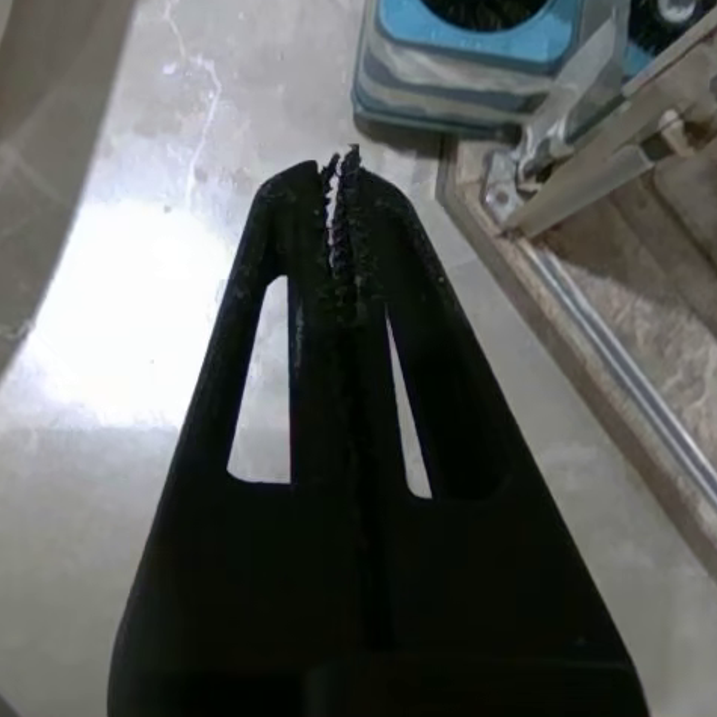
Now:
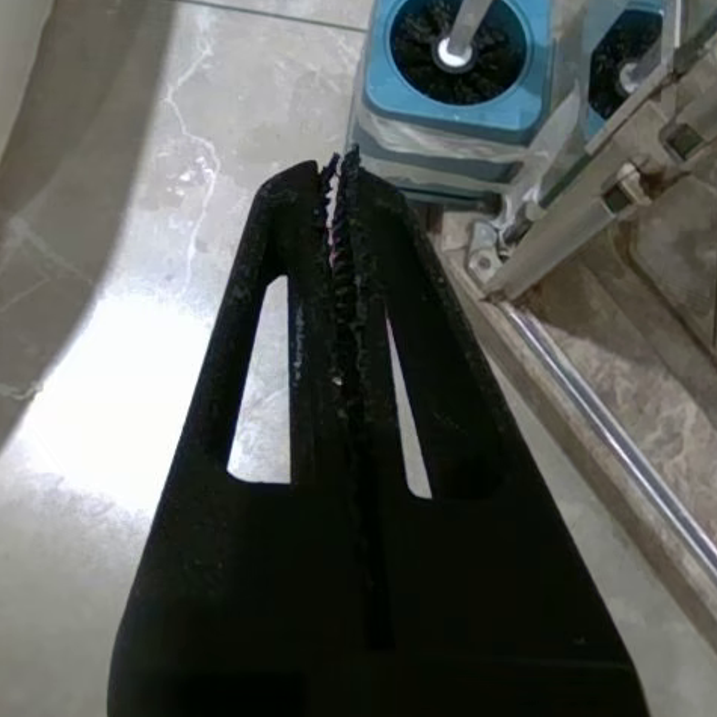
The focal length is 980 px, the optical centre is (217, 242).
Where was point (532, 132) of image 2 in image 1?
[560, 62]
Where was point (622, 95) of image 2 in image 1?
[664, 27]
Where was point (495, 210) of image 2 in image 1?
[515, 141]
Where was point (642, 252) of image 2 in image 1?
[668, 184]
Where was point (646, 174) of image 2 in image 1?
[691, 122]
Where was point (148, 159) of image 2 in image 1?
[144, 81]
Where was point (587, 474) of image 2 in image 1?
[602, 417]
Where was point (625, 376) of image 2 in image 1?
[646, 318]
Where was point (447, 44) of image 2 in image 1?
out of view
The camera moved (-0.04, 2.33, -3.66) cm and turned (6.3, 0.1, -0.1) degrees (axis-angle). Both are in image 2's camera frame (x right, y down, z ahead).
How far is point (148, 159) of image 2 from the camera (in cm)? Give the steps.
Match in image 1: (144, 81)
Lens distortion: small
Corrected for the turn = (144, 81) rotated by (-6.3, -0.1, 0.1) degrees = (143, 190)
Shift in y = 190 - 159 = 31 px
Pixels from centre = 190 - 242 = -52 px
Depth = (focal length * move down - pixels from centre * move ahead) / shift = (980 * 2.33 - (-52) * (-3.66)) / 31 = (2283.4 - 190.32) / 31 = 2093.08 / 31 = 67.5 cm
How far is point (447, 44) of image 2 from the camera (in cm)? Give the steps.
Match in image 1: out of view, so can't triangulate
Depth by eye: about 54.6 cm
